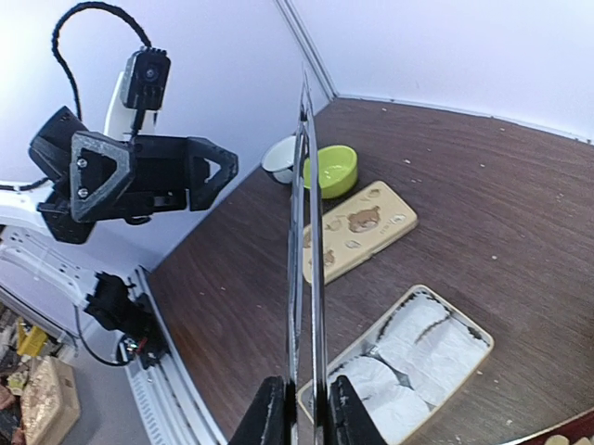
Tell me how far it is between the spot at (190, 19) and the spot at (329, 64). Use mm.
401
Estimate how far the spot at (415, 131) lies from the spot at (143, 365) in the physical scene. Use mm.
697
How far does the spot at (415, 131) lie from the point of view of this shot in mm?
595
Distance from camera: which is greater, the spot at (190, 19) or the spot at (322, 53)?
spot at (322, 53)
Find the distance between the spot at (143, 365) and the camera. Use mm.
489
